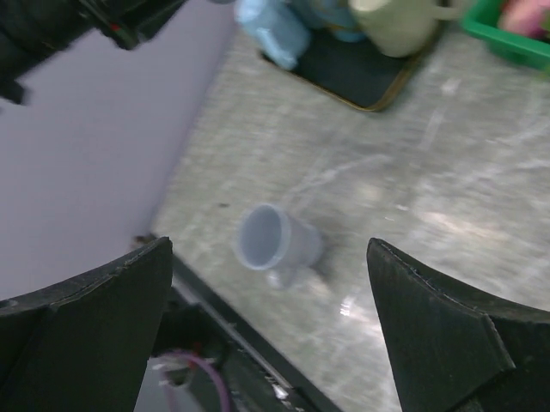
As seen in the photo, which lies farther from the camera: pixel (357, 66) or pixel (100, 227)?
Pixel (100, 227)
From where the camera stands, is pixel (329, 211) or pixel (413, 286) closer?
Pixel (413, 286)
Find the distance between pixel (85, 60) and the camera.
~603 mm
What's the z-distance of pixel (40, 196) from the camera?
~628 mm
